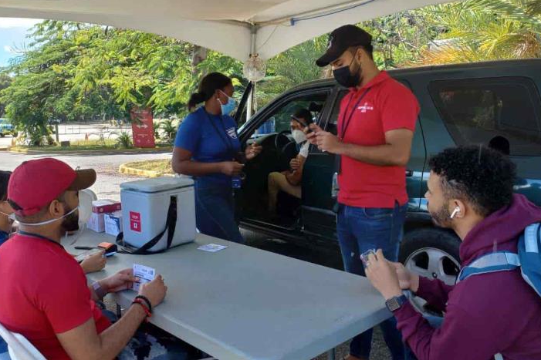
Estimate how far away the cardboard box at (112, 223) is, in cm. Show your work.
Edges: (116, 211), (116, 236)
Physical span ≈ 14.5 cm
Span in the image = 236 - 211 = 25 px
Focal length ≈ 480 px
Distance from the camera = focal length * physical span / span in the image = 480 * 14.5 / 25 = 278.4 cm
